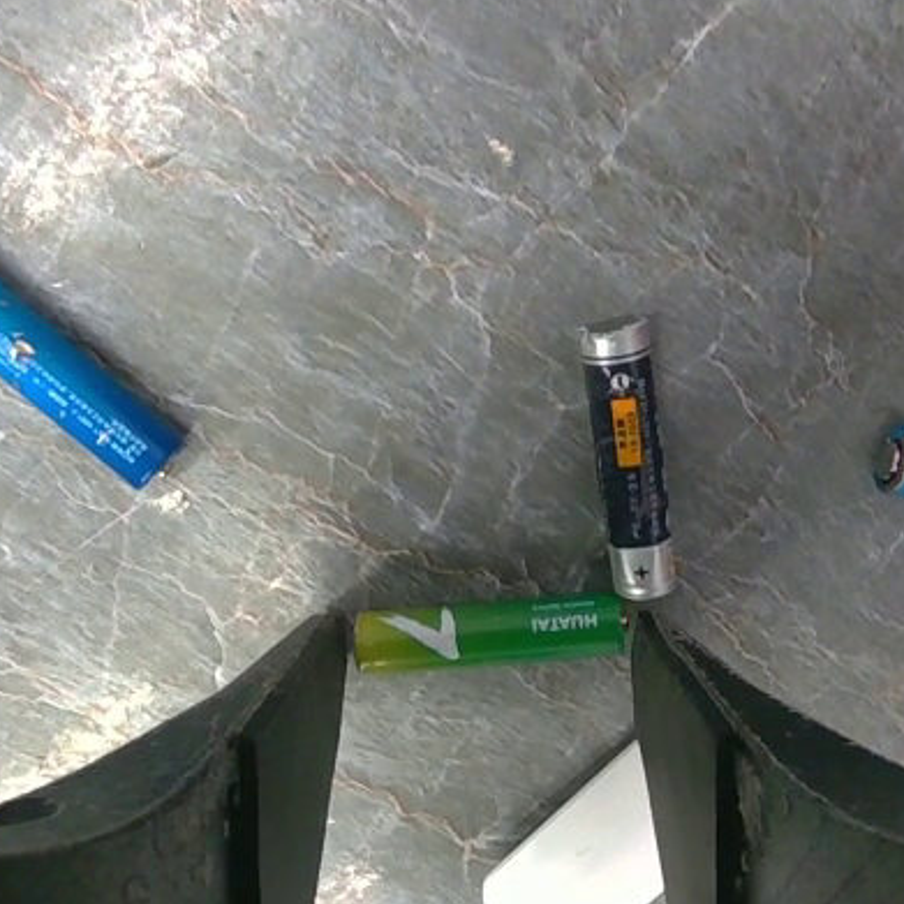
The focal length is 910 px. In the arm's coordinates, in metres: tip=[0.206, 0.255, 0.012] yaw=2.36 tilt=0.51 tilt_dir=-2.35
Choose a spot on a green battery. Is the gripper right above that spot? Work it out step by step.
Green battery: pixel (491, 634)
Where the gripper would land: (484, 629)
Gap right in the picture: about 0.001 m
Gap up in the picture: about 0.001 m
Picture right, in the arm's axes = (cos(yaw), sin(yaw)) = (cos(2.36), sin(2.36)) = (-0.710, 0.704)
Picture up, in the arm's axes = (-sin(yaw), cos(yaw)) = (-0.704, -0.710)
Move = gap right * picture right + gap up * picture up = 0.001 * (-0.710, 0.704) + 0.001 * (-0.704, -0.710) = (-0.001, 0.000) m
Target = tip + move = (0.206, 0.255) + (-0.001, 0.000) = (0.205, 0.255) m
Length of the move = sqrt((-0.001)^2 + 0.000^2) = 0.001 m
Lined up (within 0.02 m)? 0.001 < 0.02, so yes
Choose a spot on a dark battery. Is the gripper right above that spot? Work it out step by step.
Dark battery: pixel (625, 458)
Where the gripper would land: (484, 629)
Gap right in the picture: about 0.021 m
Gap up in the picture: about 0.031 m
Picture right, in the arm's axes = (cos(yaw), sin(yaw)) = (cos(2.36), sin(2.36)) = (-0.710, 0.704)
Picture up, in the arm's axes = (-sin(yaw), cos(yaw)) = (-0.704, -0.710)
Move = gap right * picture right + gap up * picture up = 0.021 * (-0.710, 0.704) + 0.031 * (-0.704, -0.710) = (-0.037, -0.007) m
Target = tip + move = (0.206, 0.255) + (-0.037, -0.007) = (0.169, 0.248) m
Length of the move = sqrt((-0.037)^2 + (-0.007)^2) = 0.038 m
Lined up (within 0.02 m)? 0.038 >= 0.02, so no
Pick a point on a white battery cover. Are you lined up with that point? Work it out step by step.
White battery cover: pixel (576, 879)
Where the gripper would land: (484, 629)
Gap right in the picture: about 0.016 m
Gap up in the picture: about -0.050 m
Picture right, in the arm's axes = (cos(yaw), sin(yaw)) = (cos(2.36), sin(2.36)) = (-0.710, 0.704)
Picture up, in the arm's axes = (-sin(yaw), cos(yaw)) = (-0.704, -0.710)
Move = gap right * picture right + gap up * picture up = 0.016 * (-0.710, 0.704) + (-0.050) * (-0.704, -0.710) = (0.024, 0.047) m
Target = tip + move = (0.206, 0.255) + (0.024, 0.047) = (0.230, 0.302) m
Length of the move = sqrt(0.024^2 + 0.047^2) = 0.053 m
Lined up (within 0.02 m)? 0.053 >= 0.02, so no
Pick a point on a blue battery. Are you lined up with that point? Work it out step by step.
Blue battery: pixel (45, 396)
Where the gripper would land: (484, 629)
Gap right in the picture: about -0.061 m
Gap up in the picture: about 0.042 m
Picture right, in the arm's axes = (cos(yaw), sin(yaw)) = (cos(2.36), sin(2.36)) = (-0.710, 0.704)
Picture up, in the arm's axes = (-sin(yaw), cos(yaw)) = (-0.704, -0.710)
Move = gap right * picture right + gap up * picture up = -0.061 * (-0.710, 0.704) + 0.042 * (-0.704, -0.710) = (0.014, -0.073) m
Target = tip + move = (0.206, 0.255) + (0.014, -0.073) = (0.220, 0.182) m
Length of the move = sqrt(0.014^2 + (-0.073)^2) = 0.074 m
Lined up (within 0.02 m)? 0.074 >= 0.02, so no
